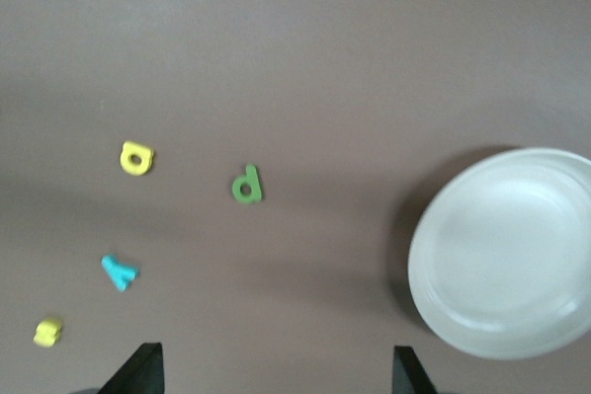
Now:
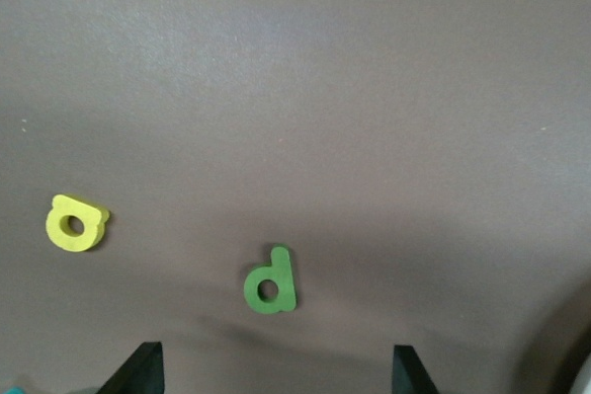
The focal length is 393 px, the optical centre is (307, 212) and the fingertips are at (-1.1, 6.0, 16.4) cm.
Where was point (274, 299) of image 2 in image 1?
[249, 194]
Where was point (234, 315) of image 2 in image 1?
[228, 205]
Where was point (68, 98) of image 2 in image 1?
[125, 87]
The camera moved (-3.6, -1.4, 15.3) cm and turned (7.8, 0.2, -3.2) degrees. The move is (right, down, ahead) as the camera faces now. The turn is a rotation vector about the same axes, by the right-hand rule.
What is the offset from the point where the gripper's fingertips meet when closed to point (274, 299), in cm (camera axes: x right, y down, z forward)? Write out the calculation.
In image 1: (249, 194)
Lens distortion: small
With the camera's turn undone = (249, 194) rotated by (-7.8, -0.2, 3.2) degrees = (247, 244)
Disparity in y = 244 - 299 = -55 px
Pixels from centre = 244 - 212 = 32 px
Depth = (focal length * move down - pixels from centre * move ahead) / disparity = (393 * (-1.4) - 32 * 15.3) / (-55) = (-550.2 - 489.6) / (-55) = -1039.8 / (-55) = 18.9 cm
Right of the camera = (x - centre x) * depth / focal length = (274 - 307) * 18.9 / 393 = -1.6 cm
Down from the camera = (y - centre y) * depth / focal length = (299 - 212) * 18.9 / 393 = 4.2 cm
From the fingertips = (right, down, depth) - fingertips = (-1.6, 4.2, 18.9) - (-1.1, 6.0, 16.4) = (-0.5, -1.8, 2.5) cm
If I closed now, would that point be between the fingertips? no
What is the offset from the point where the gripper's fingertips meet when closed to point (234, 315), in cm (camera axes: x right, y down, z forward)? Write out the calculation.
In image 1: (228, 205)
Lens distortion: small
With the camera's turn undone = (228, 205) rotated by (-7.8, -0.2, 3.2) degrees = (225, 254)
Disparity in y = 254 - 315 = -61 px
Pixels from centre = 254 - 212 = 42 px
Depth = (focal length * move down - pixels from centre * move ahead) / disparity = (393 * (-1.4) - 42 * 15.3) / (-61) = (-550.2 - 642.6) / (-61) = -1192.8 / (-61) = 19.6 cm
Right of the camera = (x - centre x) * depth / focal length = (234 - 307) * 19.6 / 393 = -3.6 cm
Down from the camera = (y - centre y) * depth / focal length = (315 - 212) * 19.6 / 393 = 5.1 cm
From the fingertips = (right, down, depth) - fingertips = (-3.6, 5.1, 19.6) - (-1.1, 6.0, 16.4) = (-2.5, -0.9, 3.2) cm
If I closed now, would that point be between the fingertips? no
